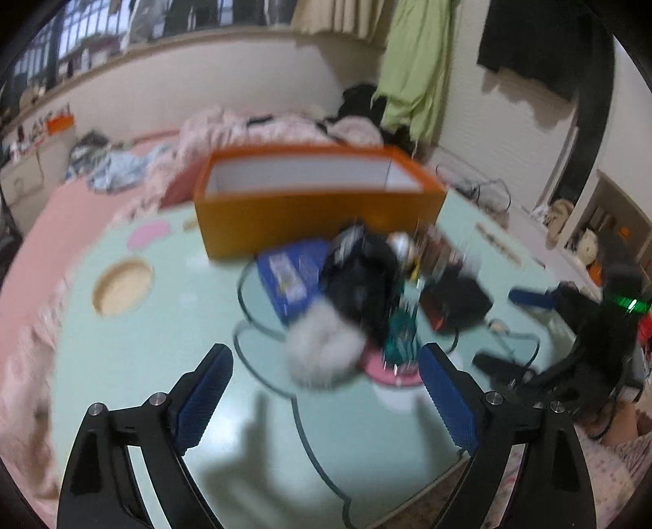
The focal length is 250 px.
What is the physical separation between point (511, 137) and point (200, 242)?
3.232 ft

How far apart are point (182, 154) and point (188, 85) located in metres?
0.84

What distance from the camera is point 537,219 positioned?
60.0cm

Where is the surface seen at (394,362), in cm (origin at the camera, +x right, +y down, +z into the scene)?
(4.5, 5.5, 15.2)

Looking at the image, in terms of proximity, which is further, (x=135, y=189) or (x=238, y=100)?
(x=238, y=100)

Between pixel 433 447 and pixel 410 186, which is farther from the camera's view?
pixel 410 186

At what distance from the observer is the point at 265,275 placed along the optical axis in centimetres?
18.3

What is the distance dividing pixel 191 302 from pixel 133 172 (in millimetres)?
836

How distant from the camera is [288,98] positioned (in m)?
1.12

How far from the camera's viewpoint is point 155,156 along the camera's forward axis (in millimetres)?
695

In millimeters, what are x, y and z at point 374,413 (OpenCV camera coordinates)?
(30, 84, 136)

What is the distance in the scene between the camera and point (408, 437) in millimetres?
125

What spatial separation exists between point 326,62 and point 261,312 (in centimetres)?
146.2

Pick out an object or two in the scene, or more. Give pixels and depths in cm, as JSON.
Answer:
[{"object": "fluffy white pom-pom", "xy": [322, 350], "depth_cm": 13.9}, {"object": "crumpled black satin cloth", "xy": [357, 280], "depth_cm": 14.1}, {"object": "open orange cardboard box", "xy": [318, 195], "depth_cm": 18.4}]

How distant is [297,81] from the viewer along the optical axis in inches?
41.48

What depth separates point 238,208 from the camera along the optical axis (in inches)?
7.02

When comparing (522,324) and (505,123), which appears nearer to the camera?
(522,324)

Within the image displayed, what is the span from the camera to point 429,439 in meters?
0.12
